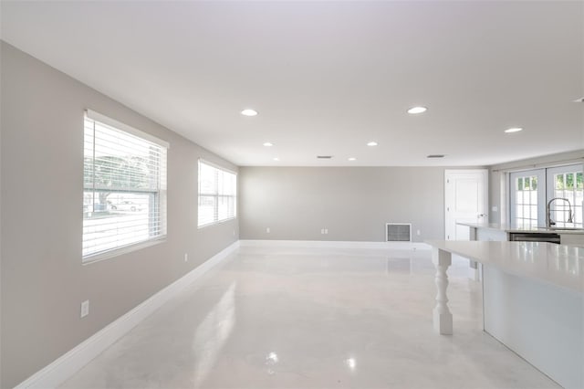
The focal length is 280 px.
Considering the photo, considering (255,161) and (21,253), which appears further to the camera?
(255,161)

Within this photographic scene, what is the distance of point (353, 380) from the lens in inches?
77.9

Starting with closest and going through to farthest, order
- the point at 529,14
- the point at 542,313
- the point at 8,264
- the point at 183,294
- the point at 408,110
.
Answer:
the point at 529,14
the point at 8,264
the point at 542,313
the point at 408,110
the point at 183,294

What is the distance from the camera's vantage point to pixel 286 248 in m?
7.10

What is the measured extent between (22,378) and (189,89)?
2.21m

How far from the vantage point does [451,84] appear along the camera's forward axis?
2125mm

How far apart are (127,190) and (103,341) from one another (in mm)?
1383

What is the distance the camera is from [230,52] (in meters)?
1.67

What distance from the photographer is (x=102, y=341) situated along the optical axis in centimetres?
235

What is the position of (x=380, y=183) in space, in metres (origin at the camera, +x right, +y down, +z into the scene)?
(2.35, -0.30, 7.32)

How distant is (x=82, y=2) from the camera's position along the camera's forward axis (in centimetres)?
126

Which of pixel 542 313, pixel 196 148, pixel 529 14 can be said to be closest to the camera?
pixel 529 14

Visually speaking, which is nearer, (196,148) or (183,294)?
(183,294)

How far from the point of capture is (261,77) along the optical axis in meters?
1.99

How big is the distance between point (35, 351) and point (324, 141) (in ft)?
12.1

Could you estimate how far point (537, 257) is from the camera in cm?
209

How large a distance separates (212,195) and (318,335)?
3.64 m

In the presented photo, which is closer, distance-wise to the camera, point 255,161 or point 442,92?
point 442,92

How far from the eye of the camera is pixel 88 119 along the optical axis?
226 cm

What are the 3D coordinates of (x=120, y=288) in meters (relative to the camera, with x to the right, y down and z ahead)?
(-1.63, 0.89, 2.63)

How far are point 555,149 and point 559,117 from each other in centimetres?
245

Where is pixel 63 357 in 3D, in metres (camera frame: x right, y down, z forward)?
(-1.64, 1.17, 1.98)

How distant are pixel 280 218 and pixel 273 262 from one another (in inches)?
77.7
